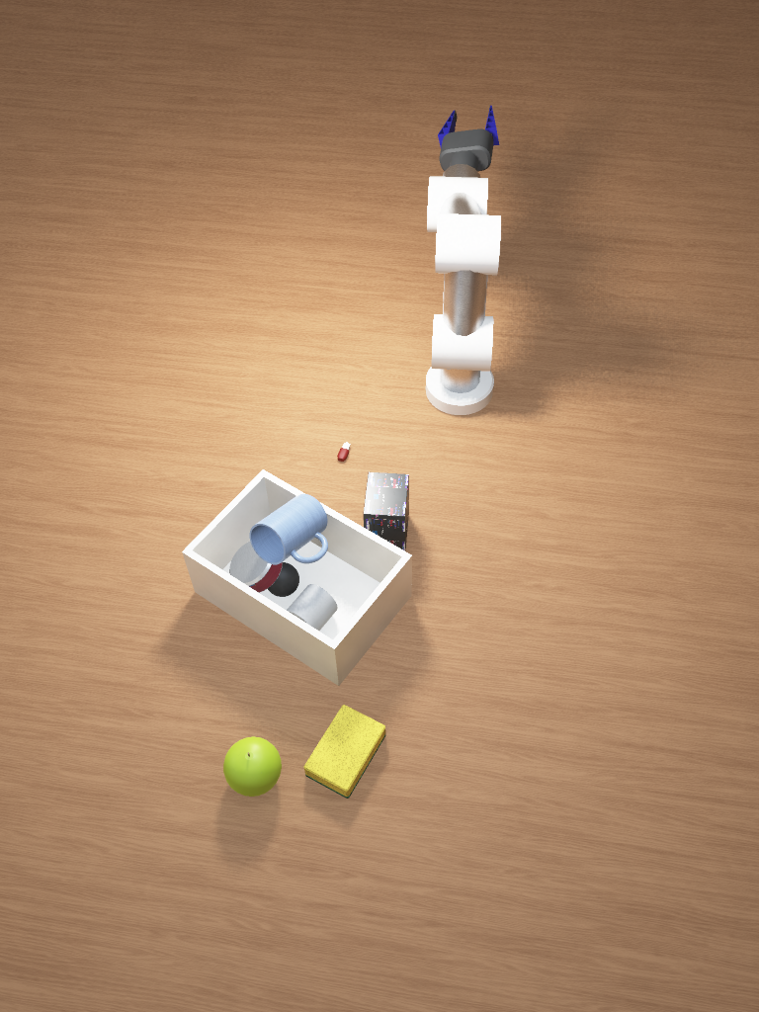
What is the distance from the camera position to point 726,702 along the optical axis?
1556 mm

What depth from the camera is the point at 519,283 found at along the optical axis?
2124 millimetres

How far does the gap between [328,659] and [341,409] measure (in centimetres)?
57.0

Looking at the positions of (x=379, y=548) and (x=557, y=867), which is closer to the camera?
(x=557, y=867)

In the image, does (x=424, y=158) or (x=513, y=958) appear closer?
(x=513, y=958)

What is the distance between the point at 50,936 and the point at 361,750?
0.486 m

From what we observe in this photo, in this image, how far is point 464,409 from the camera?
1.894 meters

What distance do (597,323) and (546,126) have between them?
26.83 inches

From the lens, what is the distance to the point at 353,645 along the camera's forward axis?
1.553 meters

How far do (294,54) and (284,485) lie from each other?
1518mm

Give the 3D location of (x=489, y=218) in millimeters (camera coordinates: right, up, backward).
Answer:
(184, 480, -1704)

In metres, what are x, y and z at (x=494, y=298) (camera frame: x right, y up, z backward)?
(0.237, 0.426, -2.098)

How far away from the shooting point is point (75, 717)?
1564mm

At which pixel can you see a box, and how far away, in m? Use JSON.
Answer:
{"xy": [387, 507], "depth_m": 1.645}

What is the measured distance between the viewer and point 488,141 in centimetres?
193.0

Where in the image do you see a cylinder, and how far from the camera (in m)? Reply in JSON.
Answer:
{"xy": [313, 606], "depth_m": 1.600}

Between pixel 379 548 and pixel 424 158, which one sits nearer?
pixel 379 548

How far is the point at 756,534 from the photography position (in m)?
1.738

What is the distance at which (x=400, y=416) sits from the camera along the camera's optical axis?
1913 mm
